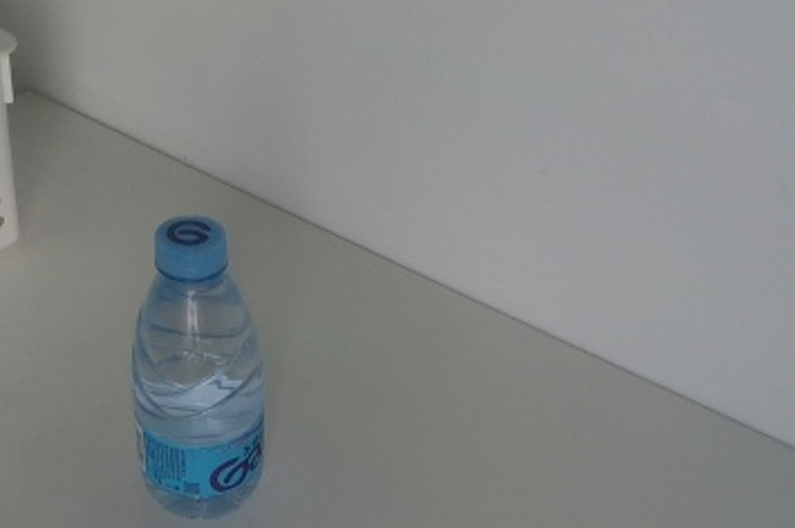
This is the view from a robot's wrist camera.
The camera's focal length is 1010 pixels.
If this image were a map with north pointing up, which of the bottle located at (200, 385) or the blue cap located at (189, 233) would lie further north? the blue cap
To describe the blue cap located at (189, 233) compared to the bottle located at (200, 385) in real life, which word is accurate, bigger or smaller? smaller
Would a computed width ratio of the blue cap located at (189, 233) over the bottle located at (200, 385) above one be a mistake? yes
